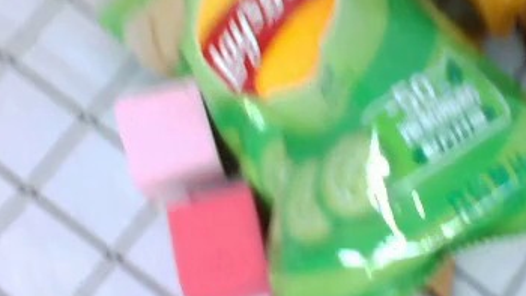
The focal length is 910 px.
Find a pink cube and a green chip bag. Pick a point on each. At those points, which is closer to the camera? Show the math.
Pink cube: pixel (163, 123), depth ≈ 38.2 cm
Green chip bag: pixel (392, 151), depth ≈ 32.6 cm
Comparison: 32.6 < 38.2
Answer: green chip bag
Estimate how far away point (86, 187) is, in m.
0.410
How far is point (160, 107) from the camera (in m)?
0.385
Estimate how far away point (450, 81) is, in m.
0.329
